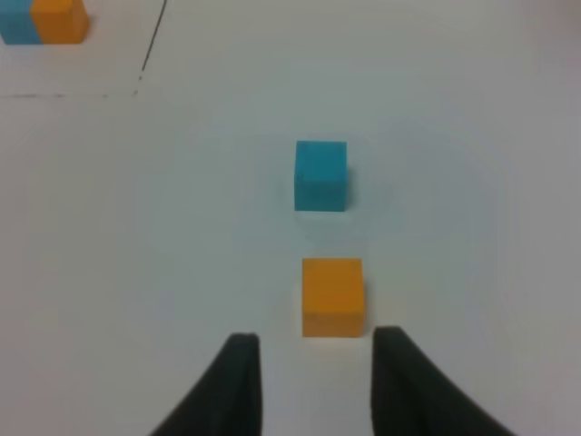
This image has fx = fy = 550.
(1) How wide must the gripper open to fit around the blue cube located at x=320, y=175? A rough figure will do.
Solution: In reality, the blue cube located at x=320, y=175 is 4 cm wide.
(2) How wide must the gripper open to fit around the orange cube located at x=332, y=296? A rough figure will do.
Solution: In reality, the orange cube located at x=332, y=296 is 4 cm wide.
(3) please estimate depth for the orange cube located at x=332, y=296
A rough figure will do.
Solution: Seen from the camera, the orange cube located at x=332, y=296 lies at a depth of 35 cm.
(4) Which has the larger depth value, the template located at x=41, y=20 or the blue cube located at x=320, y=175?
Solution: In this photo, of the template located at x=41, y=20 and the blue cube located at x=320, y=175, the more distant one is the template.
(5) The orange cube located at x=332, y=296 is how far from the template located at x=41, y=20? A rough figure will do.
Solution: distance from the template located at x=41, y=20 to the orange cube located at x=332, y=296 is roughly 41 cm
